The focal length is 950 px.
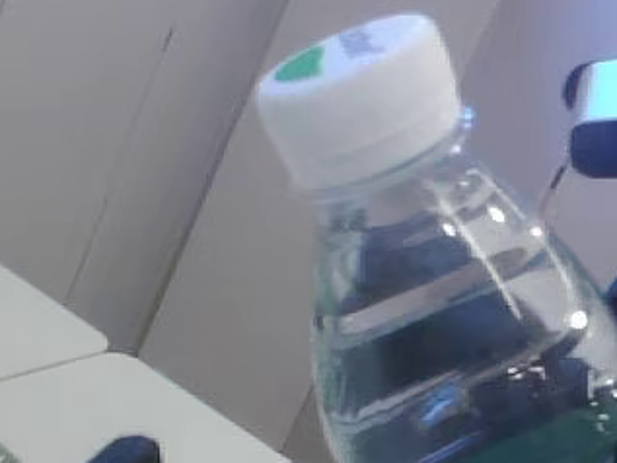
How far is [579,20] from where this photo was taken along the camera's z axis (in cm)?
162.0

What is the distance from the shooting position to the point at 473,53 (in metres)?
1.766

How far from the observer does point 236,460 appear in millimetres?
890

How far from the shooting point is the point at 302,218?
2.015m

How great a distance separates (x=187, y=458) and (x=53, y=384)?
0.475ft

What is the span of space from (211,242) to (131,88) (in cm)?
47.0

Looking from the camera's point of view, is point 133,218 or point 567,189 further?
point 133,218

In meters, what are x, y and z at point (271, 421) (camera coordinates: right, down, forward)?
(-0.082, 0.424, 2.140)

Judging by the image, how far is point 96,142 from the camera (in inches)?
68.41

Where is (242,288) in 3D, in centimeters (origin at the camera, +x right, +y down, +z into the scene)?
(-14.4, 12.6, 209.8)

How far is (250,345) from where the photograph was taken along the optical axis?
2.121m

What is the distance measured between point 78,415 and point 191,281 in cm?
127.1

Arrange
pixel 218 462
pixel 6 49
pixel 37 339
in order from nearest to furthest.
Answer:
1. pixel 218 462
2. pixel 37 339
3. pixel 6 49

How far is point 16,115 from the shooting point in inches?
61.07

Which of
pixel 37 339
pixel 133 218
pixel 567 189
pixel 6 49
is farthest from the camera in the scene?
pixel 133 218

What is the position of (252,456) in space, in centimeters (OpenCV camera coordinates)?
(-5.3, 21.3, 90.8)

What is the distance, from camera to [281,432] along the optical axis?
2.131 meters

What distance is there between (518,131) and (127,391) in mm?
993

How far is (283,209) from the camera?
79.75 inches

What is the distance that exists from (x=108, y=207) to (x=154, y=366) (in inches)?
19.12

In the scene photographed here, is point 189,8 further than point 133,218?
No

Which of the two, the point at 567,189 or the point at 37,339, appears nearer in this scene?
the point at 37,339

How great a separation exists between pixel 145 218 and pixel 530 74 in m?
0.822
